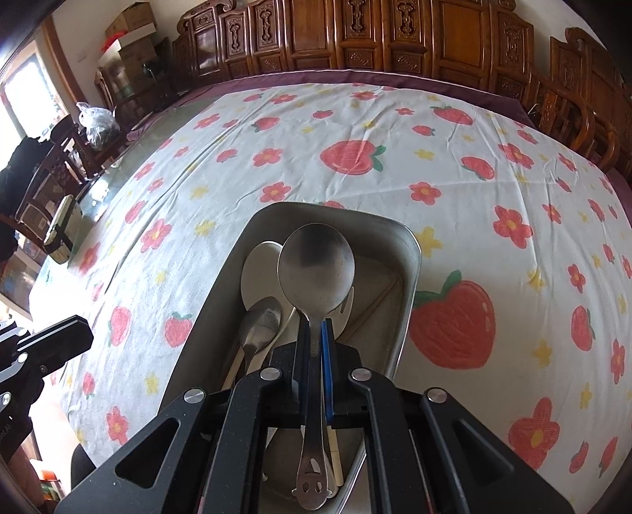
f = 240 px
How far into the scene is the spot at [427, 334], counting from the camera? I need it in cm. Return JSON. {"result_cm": 16.4}
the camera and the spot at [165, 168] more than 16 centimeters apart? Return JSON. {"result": true}
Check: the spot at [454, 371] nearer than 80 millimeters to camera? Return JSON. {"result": false}
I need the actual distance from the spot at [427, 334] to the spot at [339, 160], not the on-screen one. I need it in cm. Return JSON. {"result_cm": 22.2}
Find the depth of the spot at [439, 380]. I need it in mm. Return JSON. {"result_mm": 145}
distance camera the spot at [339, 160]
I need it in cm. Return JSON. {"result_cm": 27.9}
